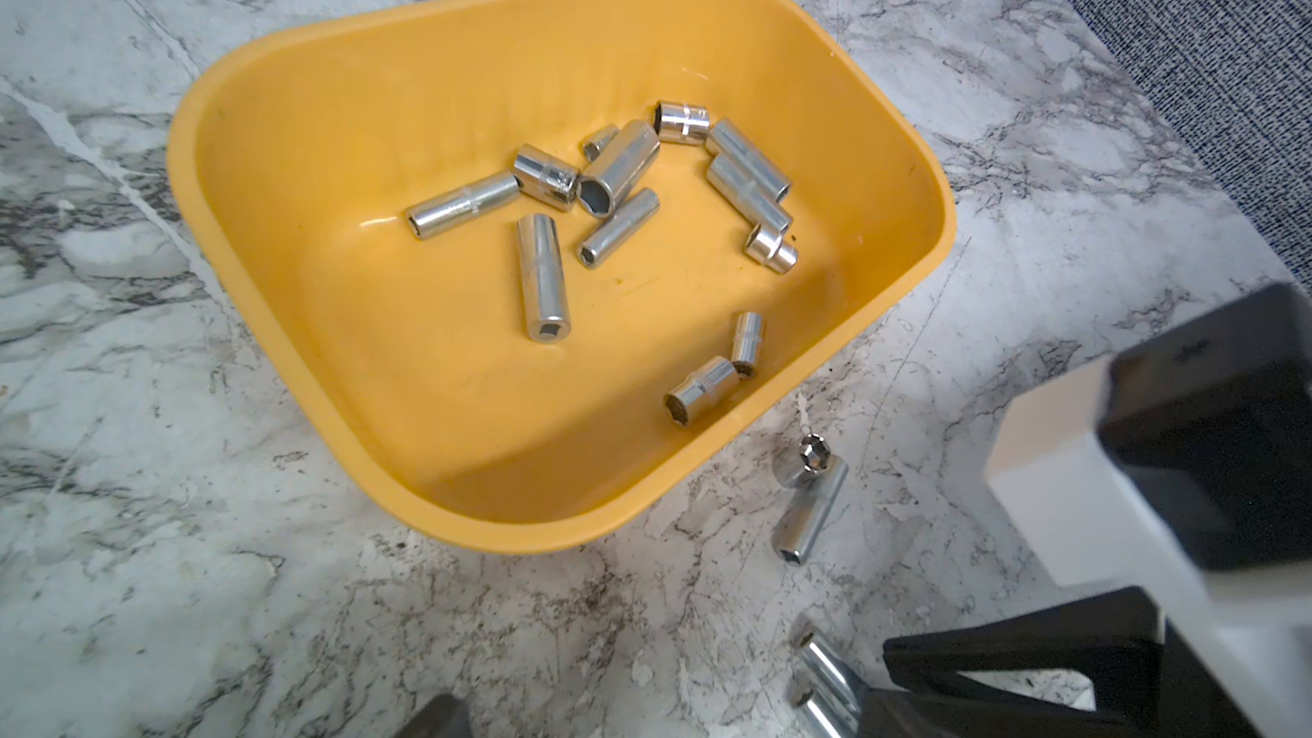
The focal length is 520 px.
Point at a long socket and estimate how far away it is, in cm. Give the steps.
Position in the image: (544, 288)
Opposite edges: (531, 214), (551, 342)
Span in pixels = √((551 − 531)² + (342 − 214)²) = 130 px
True span ≈ 4.8 cm
Depth = focal length × true span / span in pixels = 520 × 4.8 / 130 = 19.2 cm
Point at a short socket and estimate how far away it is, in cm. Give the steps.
Position in the image: (544, 175)
Opposite edges: (514, 163), (576, 191)
Span in pixels = √((576 − 514)² + (191 − 163)²) = 68 px
True span ≈ 2.7 cm
Depth = focal length × true span / span in pixels = 520 × 2.7 / 68 = 20.6 cm
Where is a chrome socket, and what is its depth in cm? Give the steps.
Position in the image: (477, 198)
Opposite edges: (409, 226), (517, 182)
Span in pixels = √((517 − 409)² + (226 − 182)²) = 117 px
True span ≈ 4.5 cm
Depth = focal length × true span / span in pixels = 520 × 4.5 / 117 = 20.0 cm
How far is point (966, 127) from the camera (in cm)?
34.7
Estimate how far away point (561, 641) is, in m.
0.165
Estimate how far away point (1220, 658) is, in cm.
8.1
